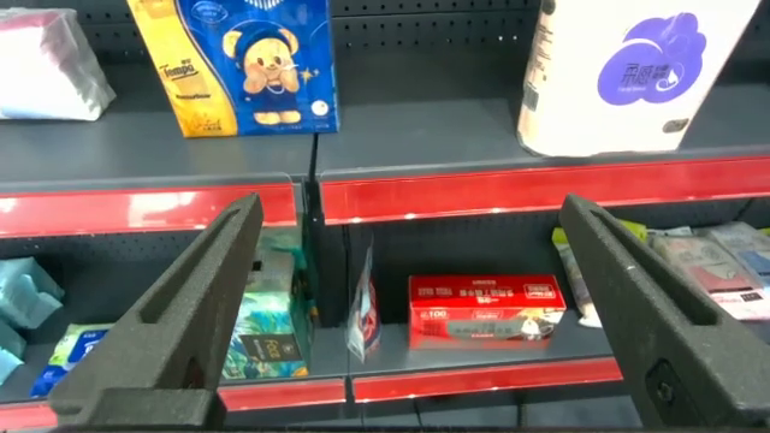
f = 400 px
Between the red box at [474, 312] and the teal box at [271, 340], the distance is 11.8 in.
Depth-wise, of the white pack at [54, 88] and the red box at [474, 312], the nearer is the white pack.
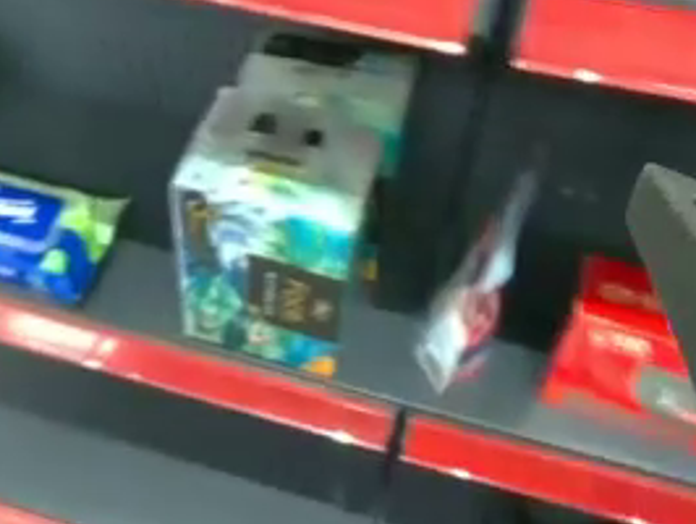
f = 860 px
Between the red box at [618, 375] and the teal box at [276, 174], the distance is 12.1 in.
